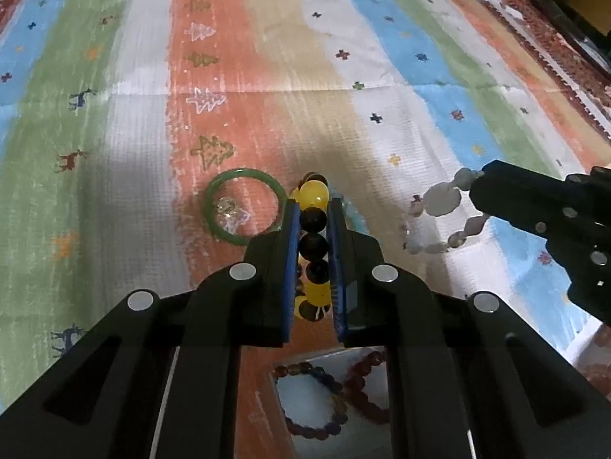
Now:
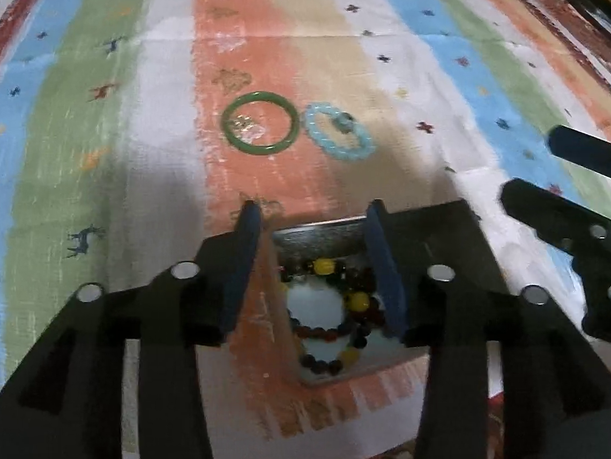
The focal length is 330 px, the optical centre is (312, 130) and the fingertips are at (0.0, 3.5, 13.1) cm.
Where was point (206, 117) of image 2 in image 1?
[185, 199]
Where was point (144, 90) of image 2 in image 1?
[116, 162]
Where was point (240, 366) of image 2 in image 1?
out of view
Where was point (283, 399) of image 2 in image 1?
out of view
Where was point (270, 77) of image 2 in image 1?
[254, 146]
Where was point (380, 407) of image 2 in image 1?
out of view
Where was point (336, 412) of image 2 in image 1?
out of view
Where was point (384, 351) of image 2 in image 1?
[372, 442]
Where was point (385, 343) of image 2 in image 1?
[376, 430]
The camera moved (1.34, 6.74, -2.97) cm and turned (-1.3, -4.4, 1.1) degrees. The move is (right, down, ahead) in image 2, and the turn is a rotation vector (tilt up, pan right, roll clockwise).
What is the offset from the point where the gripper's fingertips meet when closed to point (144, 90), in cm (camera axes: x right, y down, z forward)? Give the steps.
Same point in image 1: (116, 162)
Lens distortion: too large to triangulate
Estimated depth ≈ 30.9 cm
Right of the camera ≈ -17.3 cm
Down from the camera ≈ -4.1 cm
Offset = (right, down, depth) − fingertips = (-17.3, -4.1, 30.9) − (0.0, 3.5, 13.1) = (-17.3, -7.6, 17.8) cm
Is that point where the fingertips would close? no
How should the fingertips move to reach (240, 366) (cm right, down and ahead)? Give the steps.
Same point in image 1: out of view, so can't triangulate
Estimated depth ≈ 17.3 cm
Right of the camera ≈ -4.8 cm
Down from the camera ≈ 15.6 cm
Offset = (right, down, depth) − fingertips = (-4.8, 15.6, 17.3) − (0.0, 3.5, 13.1) = (-4.8, 12.1, 4.2) cm
Is that point where the fingertips would close? no
